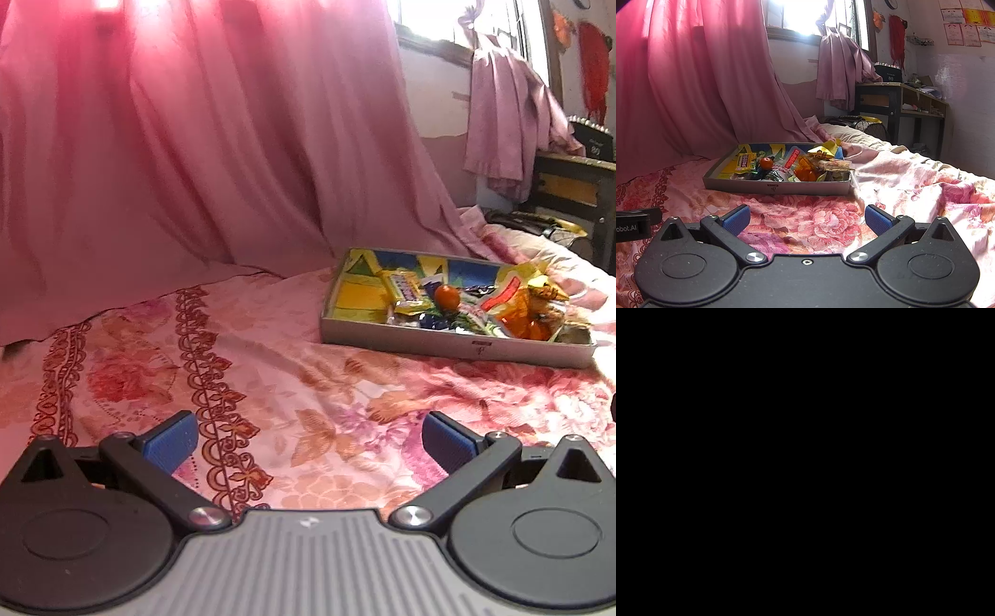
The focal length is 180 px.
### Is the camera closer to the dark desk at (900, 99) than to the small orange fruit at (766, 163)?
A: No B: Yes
A

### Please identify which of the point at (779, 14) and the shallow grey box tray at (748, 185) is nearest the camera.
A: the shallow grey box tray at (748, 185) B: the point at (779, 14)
A

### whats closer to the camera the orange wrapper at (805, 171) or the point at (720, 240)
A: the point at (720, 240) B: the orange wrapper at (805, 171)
A

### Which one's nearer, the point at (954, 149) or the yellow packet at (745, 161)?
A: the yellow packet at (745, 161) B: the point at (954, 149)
A

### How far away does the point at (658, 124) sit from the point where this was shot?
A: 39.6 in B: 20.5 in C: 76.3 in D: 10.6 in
B

